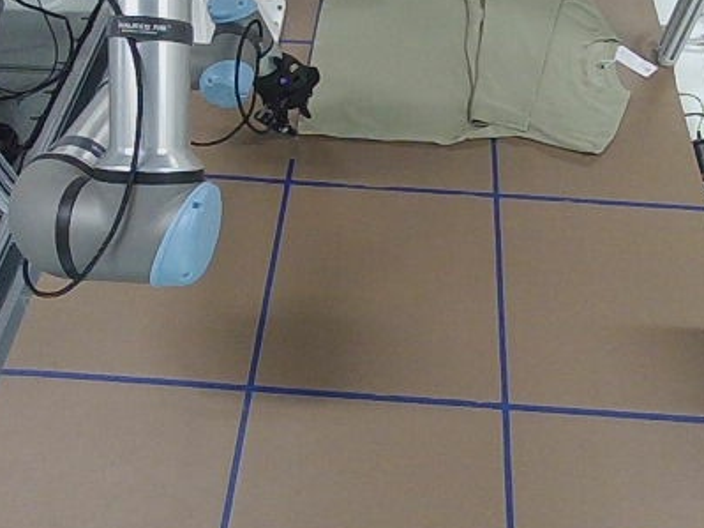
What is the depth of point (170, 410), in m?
1.001
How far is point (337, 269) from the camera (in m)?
1.144
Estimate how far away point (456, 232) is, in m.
1.189
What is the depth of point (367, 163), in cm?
127.6
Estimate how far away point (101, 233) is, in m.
0.677
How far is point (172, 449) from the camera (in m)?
0.969
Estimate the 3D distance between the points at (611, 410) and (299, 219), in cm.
61.3
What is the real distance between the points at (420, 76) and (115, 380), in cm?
84.4
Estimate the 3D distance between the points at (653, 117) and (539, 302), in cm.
51.8
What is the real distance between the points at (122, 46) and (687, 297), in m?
0.965
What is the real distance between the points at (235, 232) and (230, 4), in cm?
39.9
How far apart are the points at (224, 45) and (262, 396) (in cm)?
54.9
